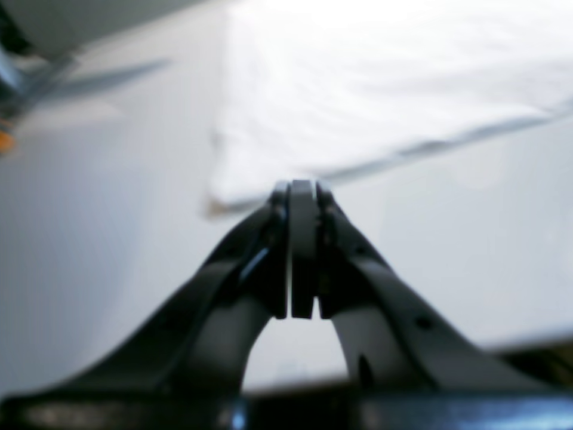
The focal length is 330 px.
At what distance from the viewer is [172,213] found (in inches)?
9.83

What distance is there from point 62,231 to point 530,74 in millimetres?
375

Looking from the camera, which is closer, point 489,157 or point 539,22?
point 489,157

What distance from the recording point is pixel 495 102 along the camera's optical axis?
8.32 inches

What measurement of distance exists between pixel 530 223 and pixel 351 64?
0.238 m

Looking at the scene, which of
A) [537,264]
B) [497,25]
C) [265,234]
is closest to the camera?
[265,234]

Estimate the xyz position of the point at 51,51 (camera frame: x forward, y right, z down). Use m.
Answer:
(0.554, -0.392, -0.273)

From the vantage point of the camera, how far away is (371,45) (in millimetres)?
338

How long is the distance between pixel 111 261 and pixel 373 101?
0.778 feet

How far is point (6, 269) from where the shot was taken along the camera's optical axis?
0.261 meters

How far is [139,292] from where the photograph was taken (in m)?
0.208

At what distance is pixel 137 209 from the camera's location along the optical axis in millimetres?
268

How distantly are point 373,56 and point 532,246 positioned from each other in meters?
0.249

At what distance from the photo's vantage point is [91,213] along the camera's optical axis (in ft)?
0.916

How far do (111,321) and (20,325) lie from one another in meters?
0.075

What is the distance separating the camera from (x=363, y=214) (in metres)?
0.195

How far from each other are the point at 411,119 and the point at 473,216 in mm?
98

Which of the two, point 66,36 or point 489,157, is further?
point 66,36

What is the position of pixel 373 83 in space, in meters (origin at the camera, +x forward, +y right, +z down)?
(0.287, 0.078, -0.117)

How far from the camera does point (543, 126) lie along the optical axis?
18.6 cm

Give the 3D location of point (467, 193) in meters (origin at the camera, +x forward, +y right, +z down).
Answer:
(0.175, 0.100, -0.012)

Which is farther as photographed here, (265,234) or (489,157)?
(489,157)

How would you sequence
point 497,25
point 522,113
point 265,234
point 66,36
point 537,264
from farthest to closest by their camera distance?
point 66,36 > point 497,25 > point 522,113 > point 537,264 > point 265,234
